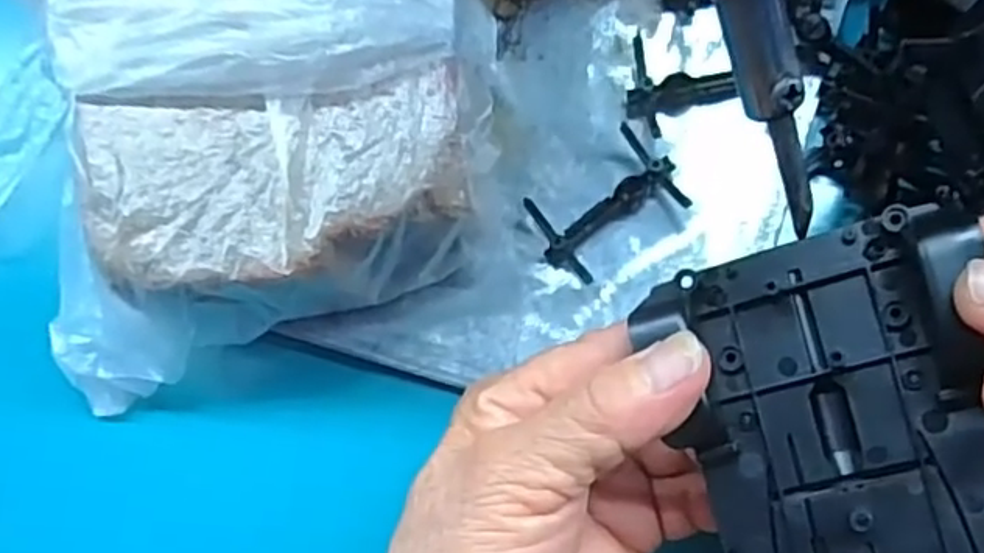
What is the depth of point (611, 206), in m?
0.287
